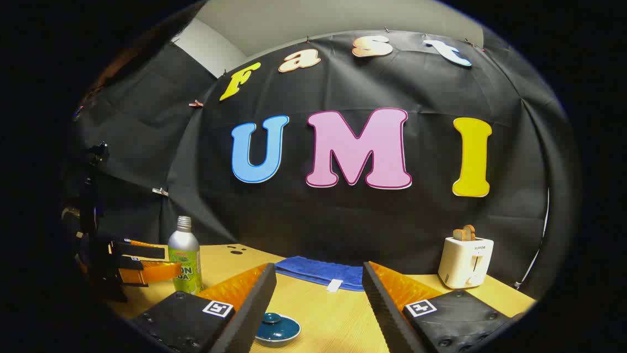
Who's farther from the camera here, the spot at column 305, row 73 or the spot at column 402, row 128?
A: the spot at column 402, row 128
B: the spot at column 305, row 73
B: the spot at column 305, row 73
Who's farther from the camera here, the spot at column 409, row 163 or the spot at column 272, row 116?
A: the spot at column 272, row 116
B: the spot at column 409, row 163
A: the spot at column 272, row 116
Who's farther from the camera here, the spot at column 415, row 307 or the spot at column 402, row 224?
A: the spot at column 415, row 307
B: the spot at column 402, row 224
B: the spot at column 402, row 224
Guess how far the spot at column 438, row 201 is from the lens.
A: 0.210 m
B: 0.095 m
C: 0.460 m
C: 0.460 m
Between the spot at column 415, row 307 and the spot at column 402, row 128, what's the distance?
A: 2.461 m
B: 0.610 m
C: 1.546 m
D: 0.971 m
B: 0.610 m
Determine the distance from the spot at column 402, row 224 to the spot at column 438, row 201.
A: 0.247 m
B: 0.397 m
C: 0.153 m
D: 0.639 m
C: 0.153 m
